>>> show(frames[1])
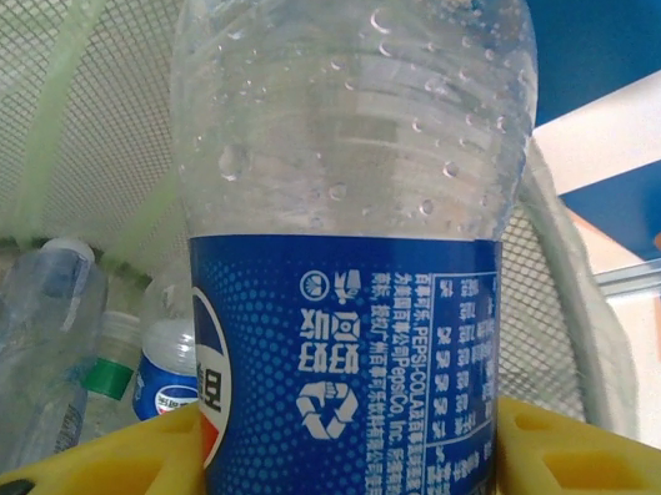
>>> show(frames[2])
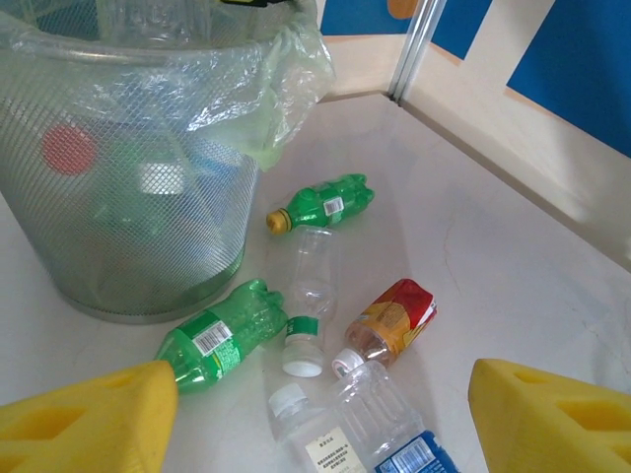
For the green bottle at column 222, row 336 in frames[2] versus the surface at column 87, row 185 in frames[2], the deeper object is the green bottle at column 222, row 336 in frames[2].
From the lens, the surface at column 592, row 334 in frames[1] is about 17 cm away.
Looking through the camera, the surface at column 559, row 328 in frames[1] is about 17 cm away.
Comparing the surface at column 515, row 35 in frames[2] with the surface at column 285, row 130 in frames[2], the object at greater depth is the surface at column 515, row 35 in frames[2].
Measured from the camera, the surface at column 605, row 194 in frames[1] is 52 cm away.
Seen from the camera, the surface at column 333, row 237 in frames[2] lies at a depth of 51 cm.
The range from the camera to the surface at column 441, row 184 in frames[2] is 70 cm.
